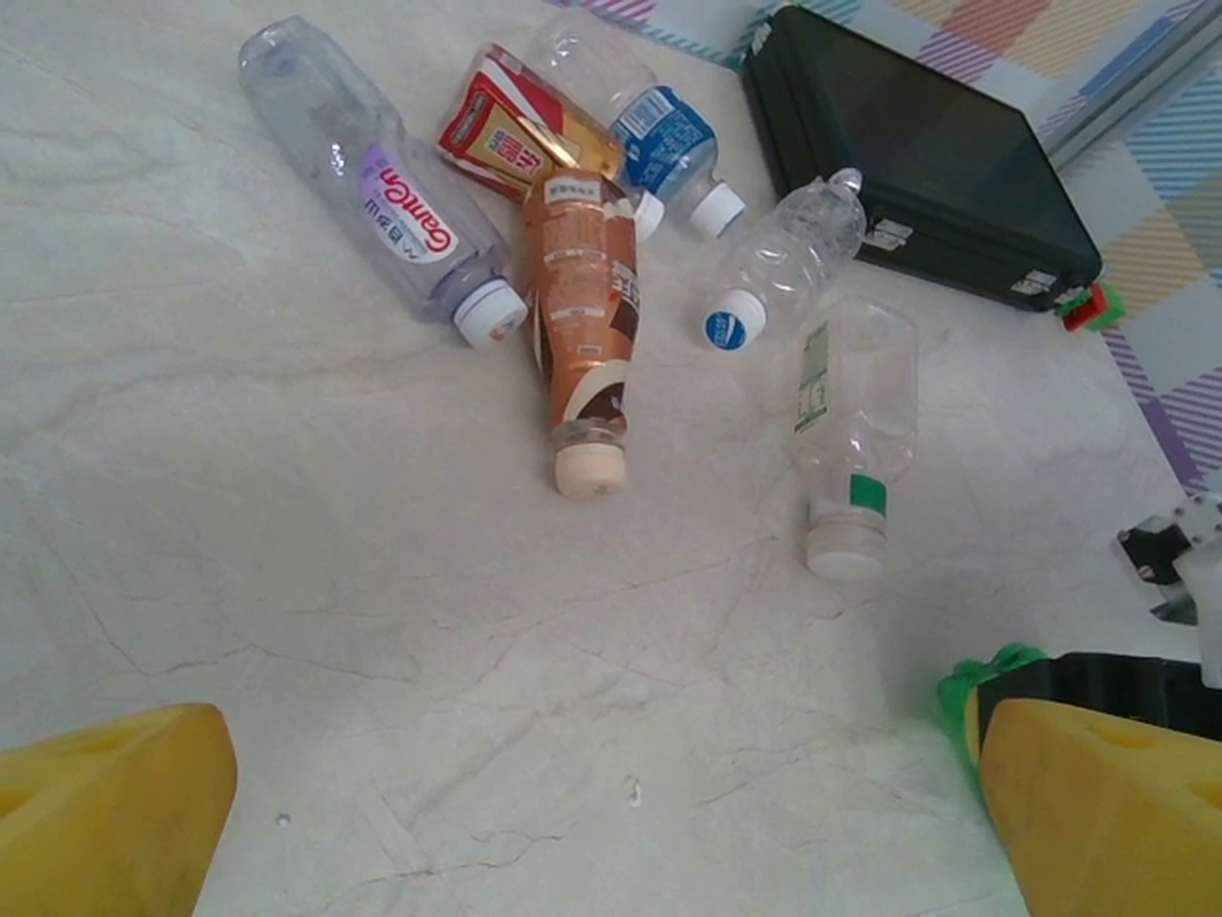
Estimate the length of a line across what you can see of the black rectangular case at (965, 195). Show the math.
True size: about 32.4 cm
Opposite edges: (747, 92), (1101, 260)
Size in pixels = sqrt((1101 - 747)^2 + (260 - 92)^2) = 392 px
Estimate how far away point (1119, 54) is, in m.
0.745
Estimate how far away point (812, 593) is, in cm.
40.5
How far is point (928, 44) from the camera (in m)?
0.691
